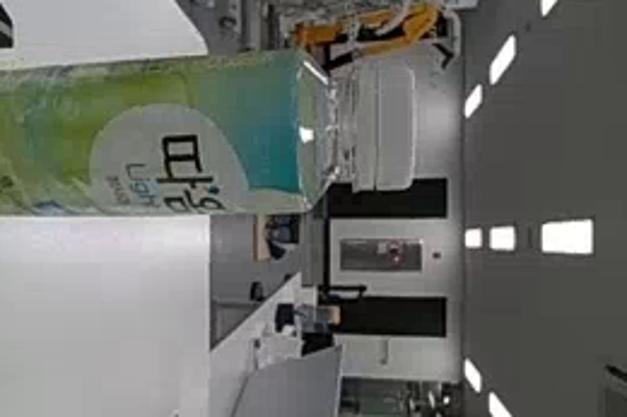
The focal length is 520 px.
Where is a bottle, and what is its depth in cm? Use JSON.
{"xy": [104, 136], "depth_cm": 17.8}
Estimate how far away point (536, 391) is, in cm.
560.8
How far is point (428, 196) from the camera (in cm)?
1011.0
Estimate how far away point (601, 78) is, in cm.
413.7
